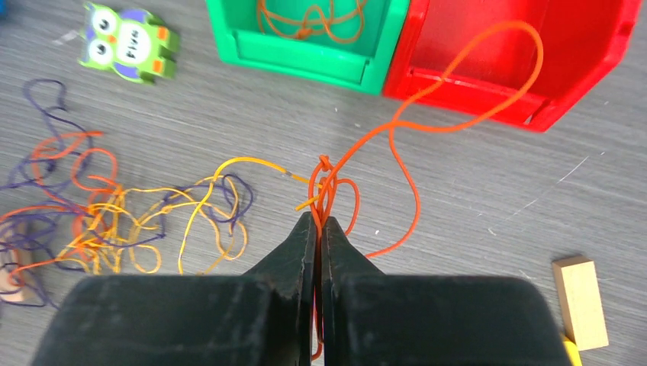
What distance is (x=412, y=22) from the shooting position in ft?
0.614

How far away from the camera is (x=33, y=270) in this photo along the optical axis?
0.306 metres

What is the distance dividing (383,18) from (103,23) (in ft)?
0.706

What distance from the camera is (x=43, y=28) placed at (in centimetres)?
27.6

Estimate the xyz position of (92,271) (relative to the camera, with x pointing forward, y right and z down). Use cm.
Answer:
(30.3, -21.6, 8.1)

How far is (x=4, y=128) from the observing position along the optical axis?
0.290 meters

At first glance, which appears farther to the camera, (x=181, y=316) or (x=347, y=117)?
(x=347, y=117)

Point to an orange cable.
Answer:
(452, 129)

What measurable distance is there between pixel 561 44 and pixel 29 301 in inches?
19.48

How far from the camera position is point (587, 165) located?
26.4cm

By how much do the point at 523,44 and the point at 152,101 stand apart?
0.994ft

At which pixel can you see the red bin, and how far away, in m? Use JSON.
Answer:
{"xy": [579, 46], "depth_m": 0.203}

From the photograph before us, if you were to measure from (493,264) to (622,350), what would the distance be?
0.443 feet

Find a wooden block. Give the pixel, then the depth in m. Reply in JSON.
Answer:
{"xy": [579, 301], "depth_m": 0.266}

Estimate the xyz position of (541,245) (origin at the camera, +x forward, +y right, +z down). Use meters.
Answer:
(0.275, 0.182, 0.051)

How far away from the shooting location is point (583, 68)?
0.644 ft

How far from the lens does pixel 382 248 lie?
0.284 m

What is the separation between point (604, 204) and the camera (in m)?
0.268

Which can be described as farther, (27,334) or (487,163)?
(27,334)

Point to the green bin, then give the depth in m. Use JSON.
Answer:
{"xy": [306, 53], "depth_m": 0.223}
